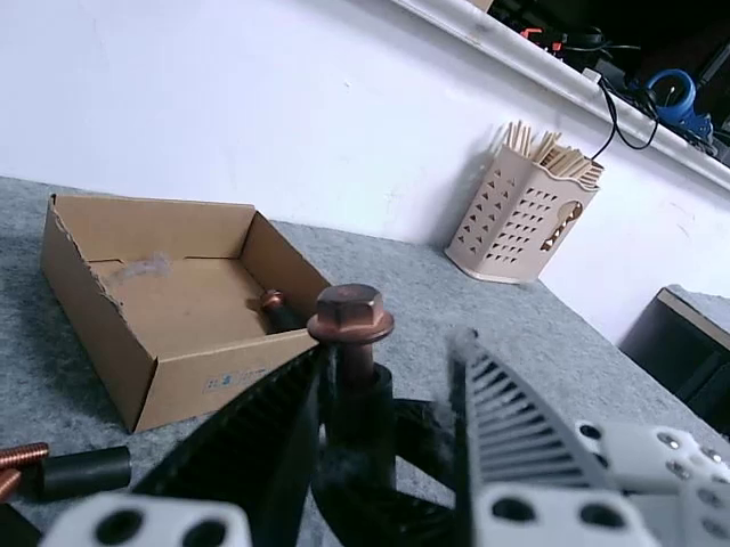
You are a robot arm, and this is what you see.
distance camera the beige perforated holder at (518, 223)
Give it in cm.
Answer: The camera is 64.9 cm from the beige perforated holder at (518, 223).
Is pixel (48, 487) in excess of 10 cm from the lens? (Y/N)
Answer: Y.
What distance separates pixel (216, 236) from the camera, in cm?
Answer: 41.5 cm, roughly.
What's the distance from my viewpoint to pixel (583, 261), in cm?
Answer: Around 90.7 cm.
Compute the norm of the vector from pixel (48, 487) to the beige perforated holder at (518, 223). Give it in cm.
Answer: approx 56.6 cm
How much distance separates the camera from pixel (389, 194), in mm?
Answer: The depth is 608 mm.
